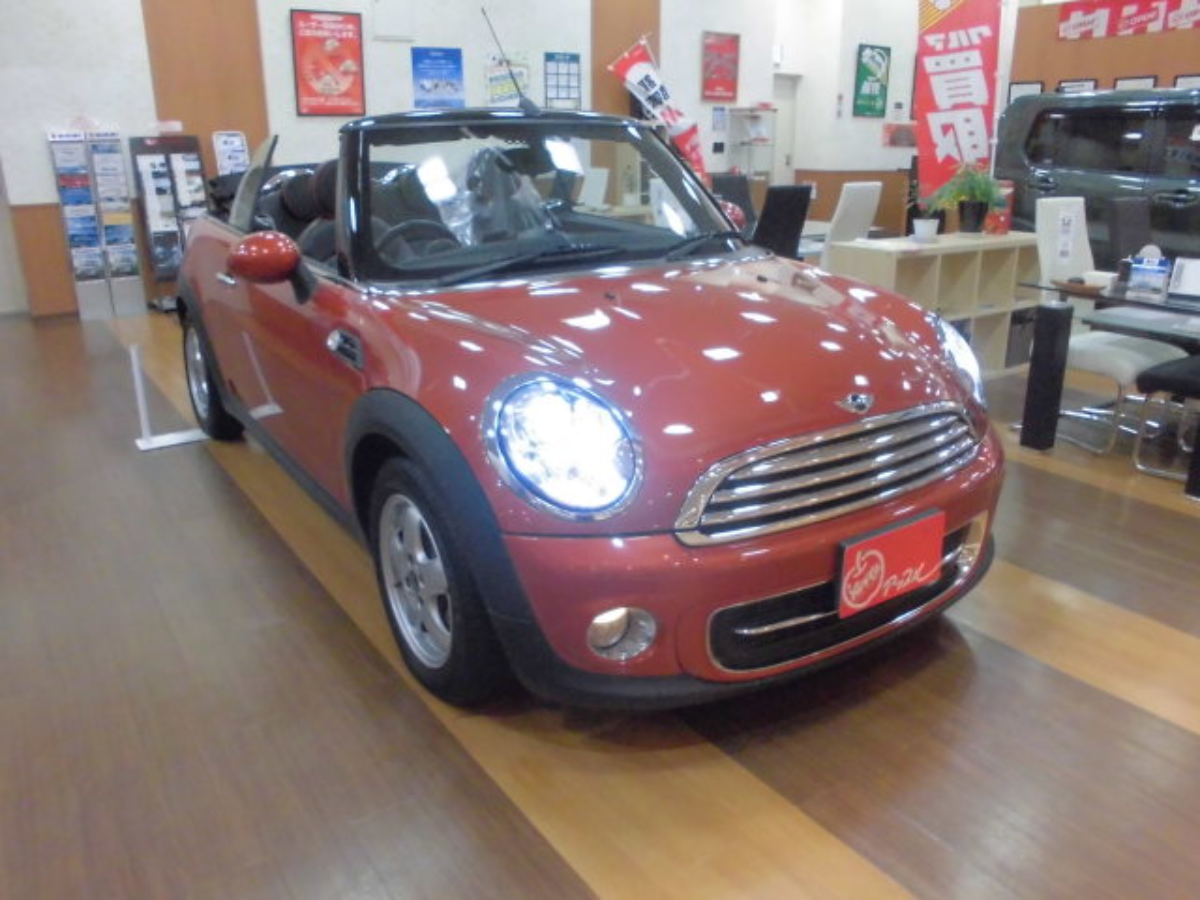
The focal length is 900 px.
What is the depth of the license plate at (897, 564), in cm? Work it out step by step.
Opposite edges: (942, 512), (841, 617)
Actual size ≈ 32.1 cm
Size in pixels = sqrt((942 - 841)^2 + (617 - 512)^2) = 146 px
Distance = focal length * actual size / size in pixels = 900 * 32.1 / 146 = 197.9 cm
